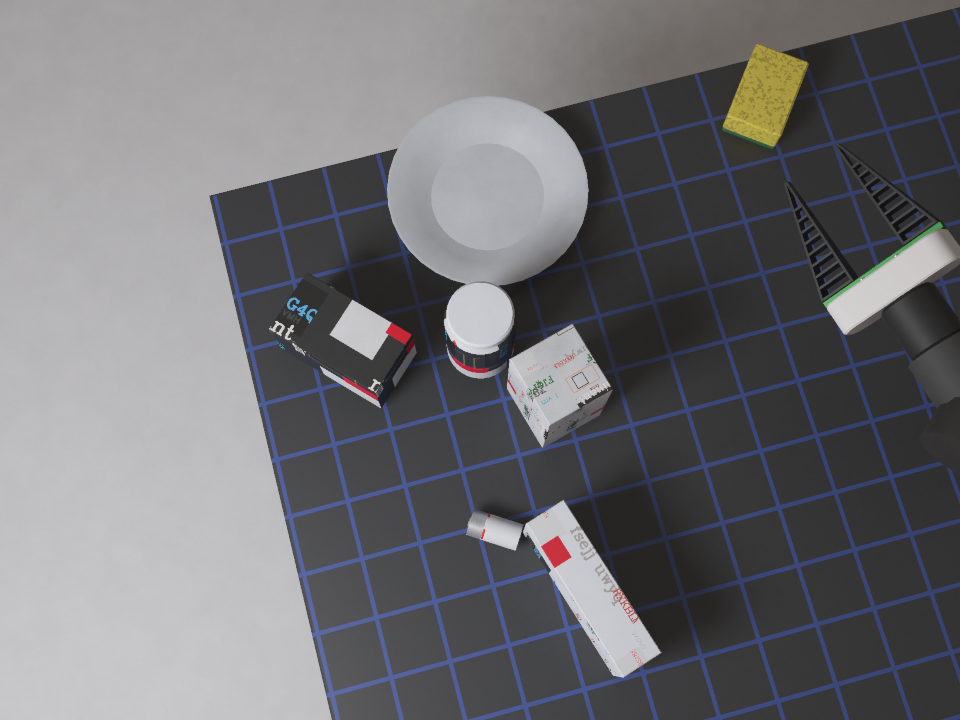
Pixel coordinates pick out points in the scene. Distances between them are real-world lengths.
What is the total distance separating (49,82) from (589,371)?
4.384 feet

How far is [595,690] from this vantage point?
1191mm

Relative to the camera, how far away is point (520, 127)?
1.30 m

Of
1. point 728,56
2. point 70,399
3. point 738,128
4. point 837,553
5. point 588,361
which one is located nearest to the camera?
point 588,361

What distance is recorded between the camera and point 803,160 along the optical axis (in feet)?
4.30

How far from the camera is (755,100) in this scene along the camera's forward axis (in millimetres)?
1286

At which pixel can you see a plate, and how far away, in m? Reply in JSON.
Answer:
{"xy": [487, 190], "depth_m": 1.298}

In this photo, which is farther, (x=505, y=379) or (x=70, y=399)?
(x=70, y=399)

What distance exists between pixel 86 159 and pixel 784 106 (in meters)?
1.22

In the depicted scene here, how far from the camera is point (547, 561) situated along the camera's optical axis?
1154 mm

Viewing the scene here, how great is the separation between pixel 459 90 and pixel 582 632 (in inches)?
44.55

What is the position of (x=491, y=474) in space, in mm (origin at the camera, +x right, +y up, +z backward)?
(11, -112, -1237)

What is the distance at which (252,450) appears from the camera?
194.6 centimetres

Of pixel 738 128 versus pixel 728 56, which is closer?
pixel 738 128

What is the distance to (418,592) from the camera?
1.21m

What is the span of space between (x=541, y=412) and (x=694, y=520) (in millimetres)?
217

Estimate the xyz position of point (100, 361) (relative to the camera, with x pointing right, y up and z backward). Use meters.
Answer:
(-0.594, -0.002, -1.977)

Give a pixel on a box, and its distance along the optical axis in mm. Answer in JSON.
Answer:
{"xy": [557, 385], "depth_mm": 1124}

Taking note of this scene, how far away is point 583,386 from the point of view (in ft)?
3.69
